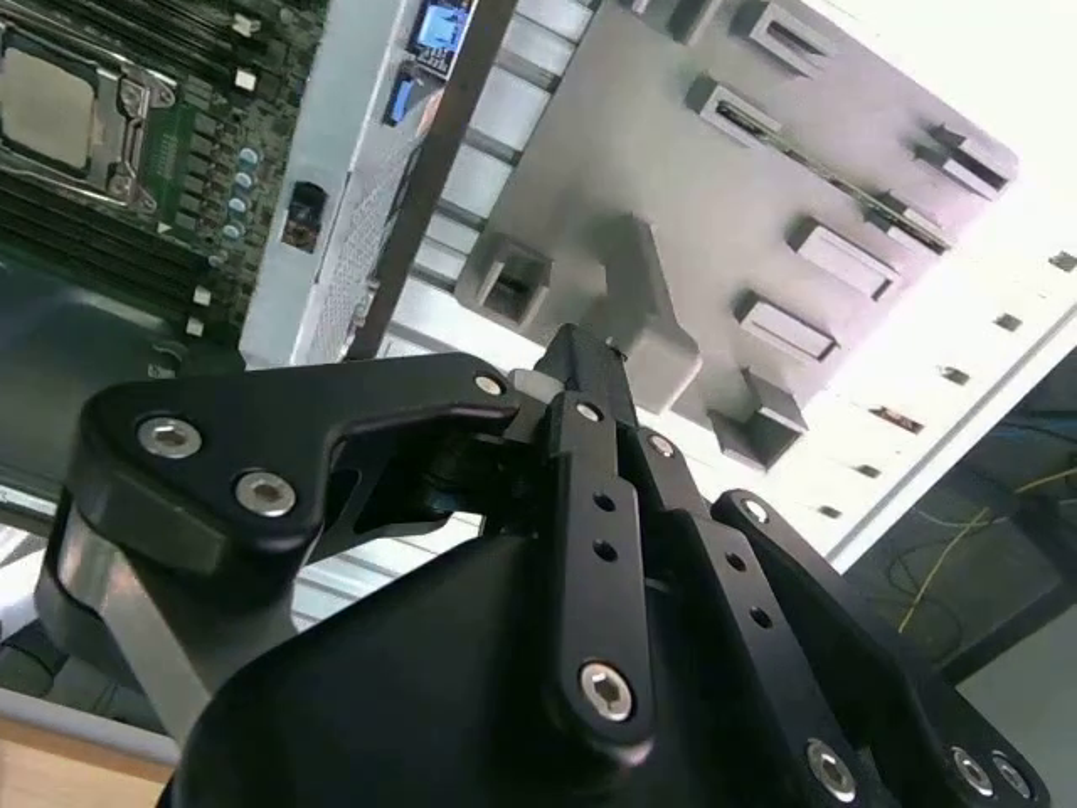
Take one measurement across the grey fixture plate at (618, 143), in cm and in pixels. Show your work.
Physical size: about 21.2 cm
Edges: (547, 108), (901, 294)
Size in pixels = sqrt((901 - 547)^2 + (294 - 108)^2) = 400 px
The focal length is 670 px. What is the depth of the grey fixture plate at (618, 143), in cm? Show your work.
Distance = focal length * physical size / size in pixels = 670 * 21.2 / 400 = 35.5 cm
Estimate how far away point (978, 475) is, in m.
1.379
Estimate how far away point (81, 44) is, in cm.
29.8
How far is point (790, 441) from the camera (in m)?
0.370
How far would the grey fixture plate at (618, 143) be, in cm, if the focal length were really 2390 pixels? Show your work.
Distance = focal length * physical size / size in pixels = 2390 * 21.2 / 400 = 126.7 cm
